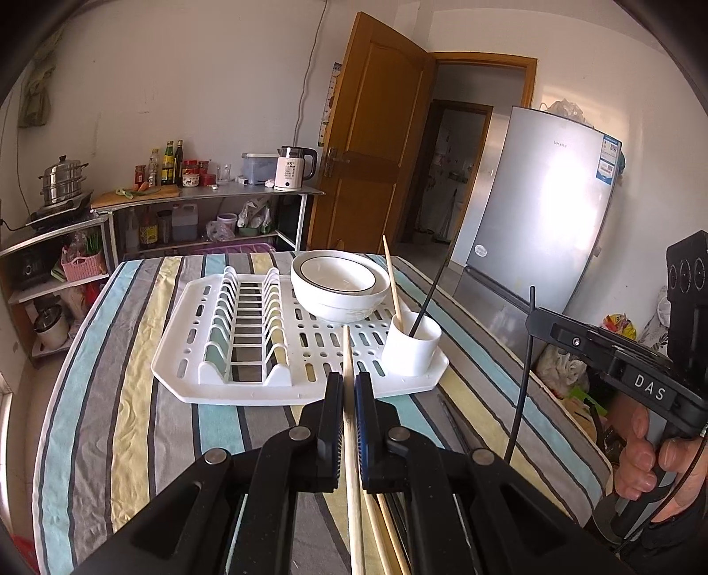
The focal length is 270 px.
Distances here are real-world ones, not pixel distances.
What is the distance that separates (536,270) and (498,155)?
6.984ft

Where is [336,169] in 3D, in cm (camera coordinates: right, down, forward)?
(-8.5, -83.3, 146.6)

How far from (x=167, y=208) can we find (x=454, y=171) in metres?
3.76

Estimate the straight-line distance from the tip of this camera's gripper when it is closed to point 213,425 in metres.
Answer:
0.20

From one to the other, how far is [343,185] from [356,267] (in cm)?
131.0

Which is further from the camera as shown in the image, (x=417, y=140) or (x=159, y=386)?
(x=417, y=140)

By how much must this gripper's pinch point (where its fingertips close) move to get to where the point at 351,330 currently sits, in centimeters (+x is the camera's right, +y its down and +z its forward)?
(0.1, -0.3, 29.1)

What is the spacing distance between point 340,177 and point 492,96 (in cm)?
218.8

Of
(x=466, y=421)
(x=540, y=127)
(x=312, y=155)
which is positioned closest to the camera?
(x=466, y=421)

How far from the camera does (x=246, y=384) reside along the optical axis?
0.28 m

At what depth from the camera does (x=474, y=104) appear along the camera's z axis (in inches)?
83.94

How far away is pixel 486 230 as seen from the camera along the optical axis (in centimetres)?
99.9

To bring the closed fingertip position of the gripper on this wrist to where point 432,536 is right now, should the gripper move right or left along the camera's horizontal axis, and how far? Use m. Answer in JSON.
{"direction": "right", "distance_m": 0.018}

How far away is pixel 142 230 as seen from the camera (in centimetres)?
111.1

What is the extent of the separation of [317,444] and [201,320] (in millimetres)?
351

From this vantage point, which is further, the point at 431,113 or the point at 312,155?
the point at 431,113

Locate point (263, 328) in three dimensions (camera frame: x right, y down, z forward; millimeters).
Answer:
(-124, 27, 372)

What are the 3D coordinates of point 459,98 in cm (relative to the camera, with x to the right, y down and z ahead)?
(125.8, -244.1, 224.3)

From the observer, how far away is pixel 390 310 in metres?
0.49

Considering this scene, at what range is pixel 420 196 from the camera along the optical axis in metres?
3.27

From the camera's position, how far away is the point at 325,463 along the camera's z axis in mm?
72

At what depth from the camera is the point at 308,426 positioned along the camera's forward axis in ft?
0.28

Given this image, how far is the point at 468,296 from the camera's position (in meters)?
1.13

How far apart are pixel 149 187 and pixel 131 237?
0.28 m

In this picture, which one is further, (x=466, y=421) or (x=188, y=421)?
(x=466, y=421)

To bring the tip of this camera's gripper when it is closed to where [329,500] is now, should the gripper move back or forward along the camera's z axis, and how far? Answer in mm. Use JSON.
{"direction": "forward", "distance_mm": 69}

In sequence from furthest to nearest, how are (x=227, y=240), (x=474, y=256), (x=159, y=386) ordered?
1. (x=227, y=240)
2. (x=474, y=256)
3. (x=159, y=386)
